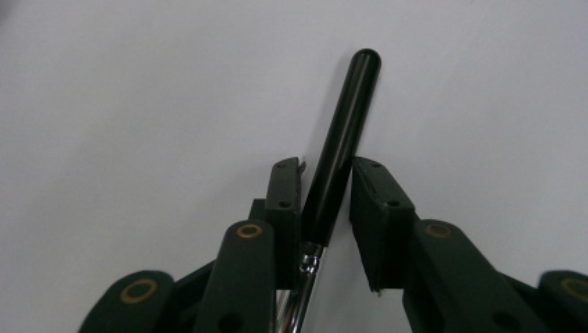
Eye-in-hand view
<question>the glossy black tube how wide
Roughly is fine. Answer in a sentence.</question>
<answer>Width-wise, the glossy black tube comes in at 10 millimeters.</answer>
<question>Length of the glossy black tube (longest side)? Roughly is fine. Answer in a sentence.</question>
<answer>The longest visible dimension of the glossy black tube is 64 millimeters.</answer>
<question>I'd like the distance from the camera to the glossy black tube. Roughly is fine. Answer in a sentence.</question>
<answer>The camera is separated from the glossy black tube by 94 millimeters.</answer>
